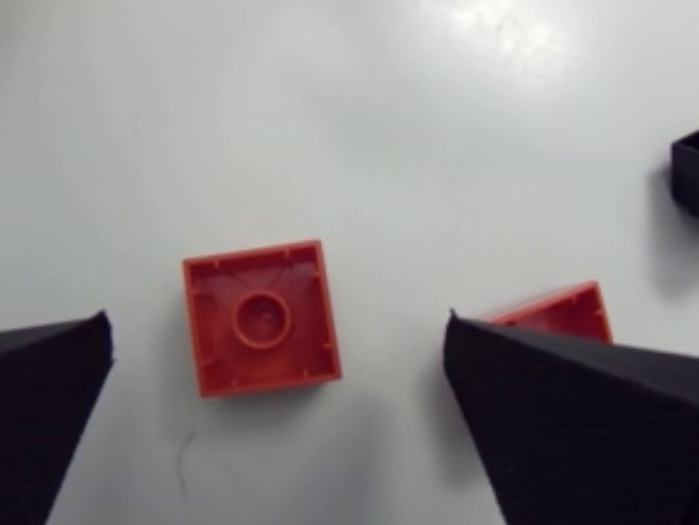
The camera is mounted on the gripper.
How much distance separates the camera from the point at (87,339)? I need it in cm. about 9.4 cm
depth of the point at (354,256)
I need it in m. about 0.147 m
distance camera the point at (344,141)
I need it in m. about 0.150 m
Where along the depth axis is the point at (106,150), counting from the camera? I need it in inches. about 5.7 in
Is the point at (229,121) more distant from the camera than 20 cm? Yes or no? no
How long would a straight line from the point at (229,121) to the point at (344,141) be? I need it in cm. about 3.3 cm
